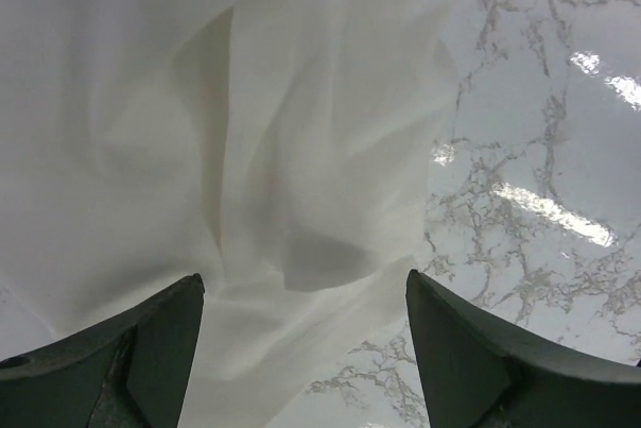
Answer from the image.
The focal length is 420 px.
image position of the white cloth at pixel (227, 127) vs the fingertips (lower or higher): higher
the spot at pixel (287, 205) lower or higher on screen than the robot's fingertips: higher
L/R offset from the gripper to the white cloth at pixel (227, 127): 0.027 m left
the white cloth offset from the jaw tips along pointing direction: 0.043 m
